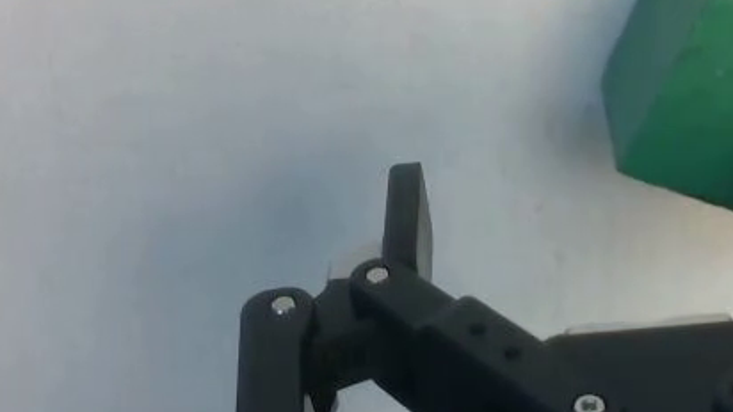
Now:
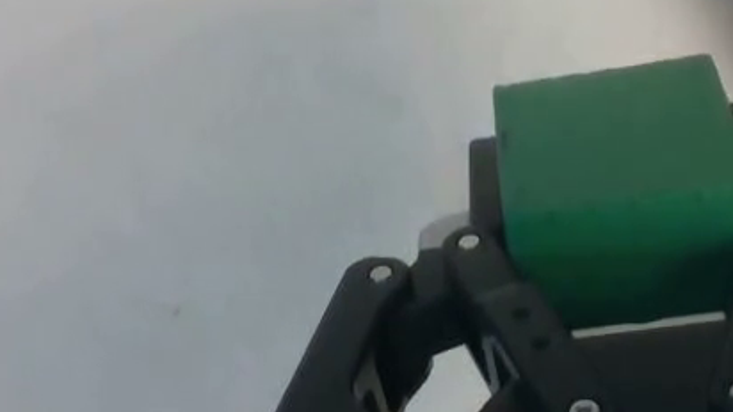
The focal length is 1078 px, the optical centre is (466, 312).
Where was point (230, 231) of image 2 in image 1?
[509, 85]
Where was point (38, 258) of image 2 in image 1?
[226, 81]
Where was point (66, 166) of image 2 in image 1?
out of view
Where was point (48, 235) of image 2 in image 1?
[250, 47]
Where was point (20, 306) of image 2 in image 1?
[181, 150]
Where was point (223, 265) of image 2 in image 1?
[482, 135]
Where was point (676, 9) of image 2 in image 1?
out of view
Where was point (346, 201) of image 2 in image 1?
hidden
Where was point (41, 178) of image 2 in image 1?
out of view
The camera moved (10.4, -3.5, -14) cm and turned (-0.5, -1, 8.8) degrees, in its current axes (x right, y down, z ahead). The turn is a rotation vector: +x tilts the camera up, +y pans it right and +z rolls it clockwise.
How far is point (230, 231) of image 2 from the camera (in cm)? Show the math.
Same point in image 1: (509, 85)
Lens distortion: small
With the camera's turn undone = (509, 85) rotated by (0.5, 1, -8.8) degrees = (492, 70)
Disparity in x = 492 − 230 = 262 px
Pixels from centre = 492 − 466 = 26 px
Depth = (focal length × move right − pixels from centre × move ahead) ÷ disparity = (1078 × 10.4 − 26 × (-14)) ÷ 262 = (11211.2 − (-364)) ÷ 262 = 11575.2 ÷ 262 = 44.2 cm
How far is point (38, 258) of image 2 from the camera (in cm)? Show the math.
Same point in image 1: (226, 81)
Lens distortion: small
With the camera's turn undone = (226, 81) rotated by (0.5, 1, -8.8) degrees = (212, 110)
Disparity in x = 212 − 38 = 174 px
Pixels from centre = 212 − 466 = -254 px
Depth = (focal length × move right − pixels from centre × move ahead) ÷ disparity = (1078 × 10.4 − (-254) × (-14)) ÷ 174 = (11211.2 − 3556) ÷ 174 = 7655.2 ÷ 174 = 44.0 cm
